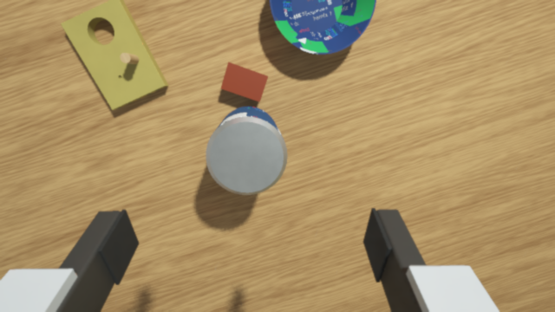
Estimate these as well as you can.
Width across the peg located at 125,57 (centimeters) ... 1.0
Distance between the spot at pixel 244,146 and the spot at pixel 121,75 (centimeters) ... 17.8
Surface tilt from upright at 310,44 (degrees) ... 37
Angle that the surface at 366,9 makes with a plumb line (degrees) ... 36
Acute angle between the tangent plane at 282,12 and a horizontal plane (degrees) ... 53
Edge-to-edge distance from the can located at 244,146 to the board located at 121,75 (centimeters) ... 7.5
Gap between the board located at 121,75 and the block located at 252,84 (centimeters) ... 6.3
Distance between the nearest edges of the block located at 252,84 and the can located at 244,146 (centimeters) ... 0.9
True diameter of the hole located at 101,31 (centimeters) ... 2.8
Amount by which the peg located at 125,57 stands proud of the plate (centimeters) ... 2.3
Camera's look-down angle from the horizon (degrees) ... 74
